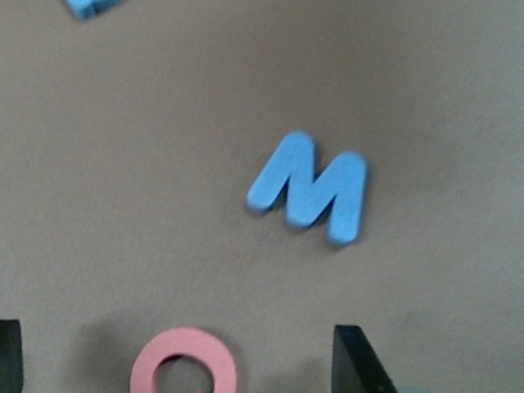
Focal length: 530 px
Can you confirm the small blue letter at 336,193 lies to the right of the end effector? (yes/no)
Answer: Yes
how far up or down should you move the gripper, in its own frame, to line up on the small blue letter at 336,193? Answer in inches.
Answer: 1.8 inches up
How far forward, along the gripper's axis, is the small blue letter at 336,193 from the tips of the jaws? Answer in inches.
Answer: Around 0.8 inches
